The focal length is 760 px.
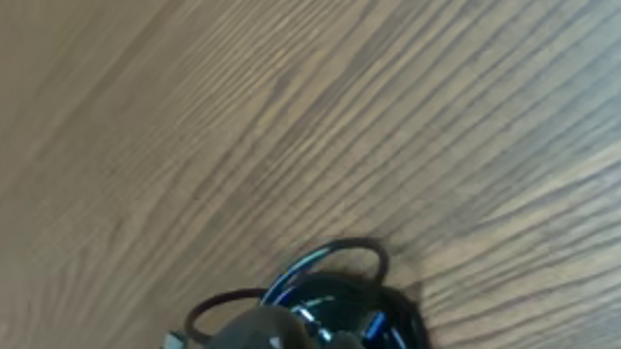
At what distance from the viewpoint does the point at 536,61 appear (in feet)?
1.026

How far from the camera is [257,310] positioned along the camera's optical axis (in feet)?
1.393

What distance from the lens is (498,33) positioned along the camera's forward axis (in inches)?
12.69

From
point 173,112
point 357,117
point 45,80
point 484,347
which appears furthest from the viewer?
point 45,80

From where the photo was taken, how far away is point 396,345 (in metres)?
0.347

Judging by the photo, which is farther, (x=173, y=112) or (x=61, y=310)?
(x=61, y=310)

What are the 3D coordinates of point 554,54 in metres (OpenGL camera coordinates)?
(0.101, 0.050, -0.307)

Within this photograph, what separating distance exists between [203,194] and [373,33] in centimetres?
15.5

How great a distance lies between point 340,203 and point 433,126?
6.8 cm

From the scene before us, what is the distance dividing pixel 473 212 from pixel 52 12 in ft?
1.205

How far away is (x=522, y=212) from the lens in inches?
12.76

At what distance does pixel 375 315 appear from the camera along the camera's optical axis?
0.341 metres

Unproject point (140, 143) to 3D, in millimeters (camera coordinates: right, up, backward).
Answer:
(-110, 21, -494)

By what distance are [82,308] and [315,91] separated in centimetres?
26.8

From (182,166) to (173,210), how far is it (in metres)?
0.029

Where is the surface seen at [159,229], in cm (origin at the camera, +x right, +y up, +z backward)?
(-9.6, -3.4, -48.7)

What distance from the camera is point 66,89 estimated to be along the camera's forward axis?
1.799ft

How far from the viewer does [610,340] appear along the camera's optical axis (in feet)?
1.002

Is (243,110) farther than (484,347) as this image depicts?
Yes

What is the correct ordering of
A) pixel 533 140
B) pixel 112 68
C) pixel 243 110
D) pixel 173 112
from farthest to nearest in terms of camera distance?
1. pixel 112 68
2. pixel 173 112
3. pixel 243 110
4. pixel 533 140

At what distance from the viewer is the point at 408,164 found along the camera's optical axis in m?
0.359

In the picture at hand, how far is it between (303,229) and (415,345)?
89 mm

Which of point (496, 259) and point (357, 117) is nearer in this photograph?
point (496, 259)
